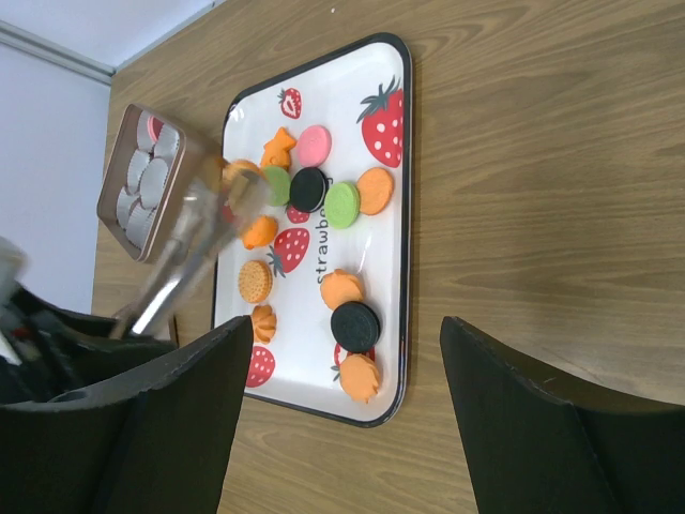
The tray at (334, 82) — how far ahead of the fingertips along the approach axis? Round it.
33 cm
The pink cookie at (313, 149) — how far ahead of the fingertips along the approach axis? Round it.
28 cm
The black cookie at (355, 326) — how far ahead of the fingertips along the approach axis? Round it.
10 cm
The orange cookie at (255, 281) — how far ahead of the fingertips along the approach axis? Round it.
19 cm
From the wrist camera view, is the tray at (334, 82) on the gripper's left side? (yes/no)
yes
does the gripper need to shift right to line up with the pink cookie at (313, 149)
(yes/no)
no
